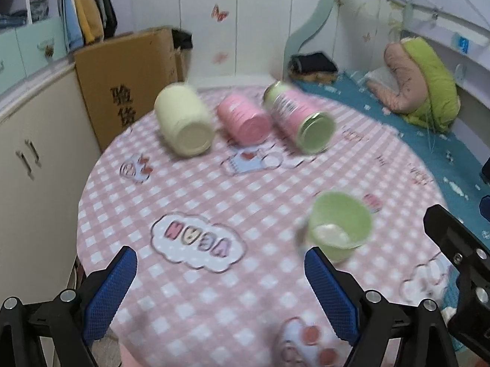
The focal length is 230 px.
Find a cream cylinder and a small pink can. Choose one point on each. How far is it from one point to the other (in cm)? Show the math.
Cream cylinder: at (184, 119), depth ≈ 27.8 cm
Small pink can: at (246, 120), depth ≈ 30.0 cm
Gap across the image ≈ 8.1 cm
Depth gap = 30.0 − 27.8 = 2.2 cm
Distance = √(gap across the image² + depth gap²) = √(8.1² + 2.2²) = 8.4 cm
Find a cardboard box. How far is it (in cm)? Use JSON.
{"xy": [122, 72], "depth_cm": 88.0}
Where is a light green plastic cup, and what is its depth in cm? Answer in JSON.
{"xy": [339, 226], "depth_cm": 22.2}
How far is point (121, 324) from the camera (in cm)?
15.6
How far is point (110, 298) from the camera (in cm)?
7.9
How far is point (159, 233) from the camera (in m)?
0.23
